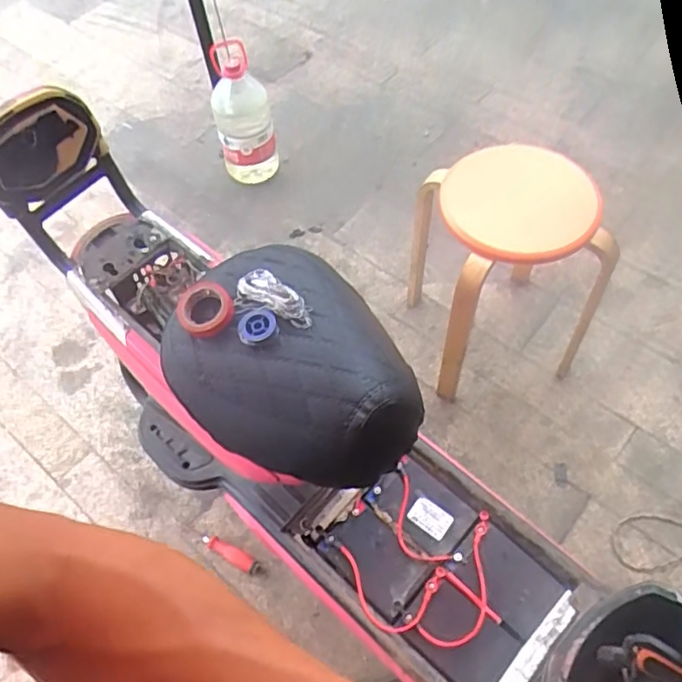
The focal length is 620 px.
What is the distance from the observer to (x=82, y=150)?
0.876 meters

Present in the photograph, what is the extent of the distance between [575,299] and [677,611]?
1009 millimetres

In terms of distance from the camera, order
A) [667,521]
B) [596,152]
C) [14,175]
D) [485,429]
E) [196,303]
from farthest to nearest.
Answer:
[596,152]
[485,429]
[667,521]
[14,175]
[196,303]

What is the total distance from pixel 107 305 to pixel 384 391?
0.472 m

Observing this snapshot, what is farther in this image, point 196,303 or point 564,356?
point 564,356

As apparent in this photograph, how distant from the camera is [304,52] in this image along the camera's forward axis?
2371 millimetres

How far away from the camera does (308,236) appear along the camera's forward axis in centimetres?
172.9

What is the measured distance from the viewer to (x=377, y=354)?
0.626 metres

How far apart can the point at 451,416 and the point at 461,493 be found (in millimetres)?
441

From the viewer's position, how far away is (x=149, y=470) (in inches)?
52.63

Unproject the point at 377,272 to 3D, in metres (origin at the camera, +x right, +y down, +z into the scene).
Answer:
(0.099, -0.183, 1.649)

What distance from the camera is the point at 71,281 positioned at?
0.892 m

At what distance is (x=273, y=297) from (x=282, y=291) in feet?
0.037

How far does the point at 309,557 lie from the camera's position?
3.005 feet

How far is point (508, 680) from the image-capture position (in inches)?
32.17

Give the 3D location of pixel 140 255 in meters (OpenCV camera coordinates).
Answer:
(-0.296, -0.127, 0.910)

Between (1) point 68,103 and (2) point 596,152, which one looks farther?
(2) point 596,152

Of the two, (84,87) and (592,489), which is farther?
(84,87)

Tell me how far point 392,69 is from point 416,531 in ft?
6.133

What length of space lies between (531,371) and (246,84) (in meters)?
1.250

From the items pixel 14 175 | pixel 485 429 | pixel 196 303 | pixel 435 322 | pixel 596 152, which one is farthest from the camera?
pixel 596 152

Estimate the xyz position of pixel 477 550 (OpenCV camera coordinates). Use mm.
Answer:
(199, 306, 902)

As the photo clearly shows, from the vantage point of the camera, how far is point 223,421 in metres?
0.617
